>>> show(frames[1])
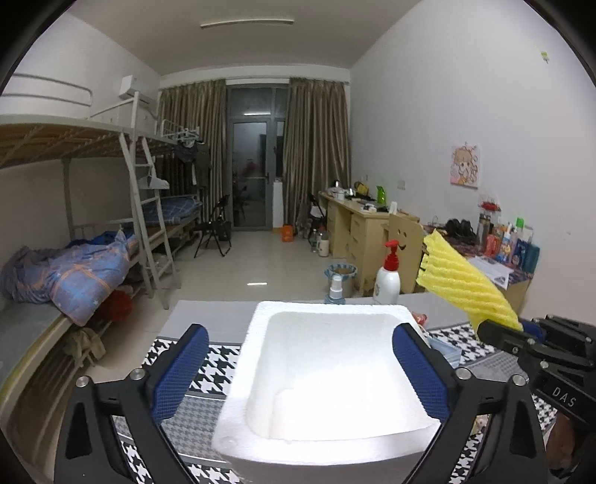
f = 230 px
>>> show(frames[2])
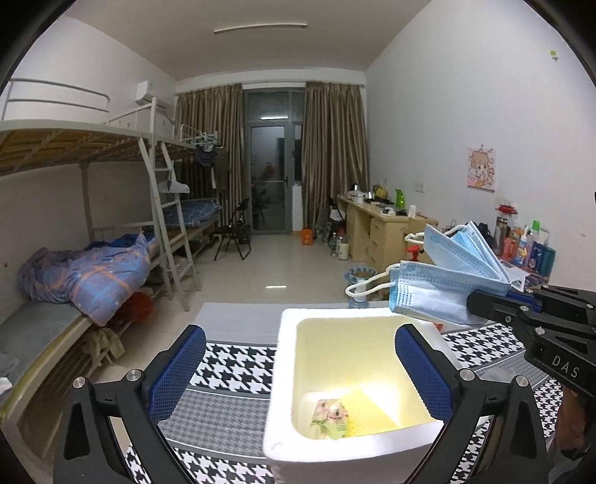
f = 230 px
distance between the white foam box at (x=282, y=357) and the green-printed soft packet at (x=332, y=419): 12 centimetres
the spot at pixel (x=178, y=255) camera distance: 226 centimetres
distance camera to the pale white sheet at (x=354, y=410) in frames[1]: 24 centimetres
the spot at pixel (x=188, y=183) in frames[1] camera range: 335 centimetres
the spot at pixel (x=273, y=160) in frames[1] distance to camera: 364 centimetres
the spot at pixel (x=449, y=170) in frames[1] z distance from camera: 143 centimetres
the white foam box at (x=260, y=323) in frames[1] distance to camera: 22 centimetres
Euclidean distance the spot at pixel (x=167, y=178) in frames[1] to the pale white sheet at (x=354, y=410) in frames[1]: 414 centimetres
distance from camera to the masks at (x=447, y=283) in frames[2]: 14 centimetres
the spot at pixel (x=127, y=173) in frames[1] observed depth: 242 centimetres
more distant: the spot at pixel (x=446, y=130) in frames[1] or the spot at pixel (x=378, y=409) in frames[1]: the spot at pixel (x=446, y=130) in frames[1]
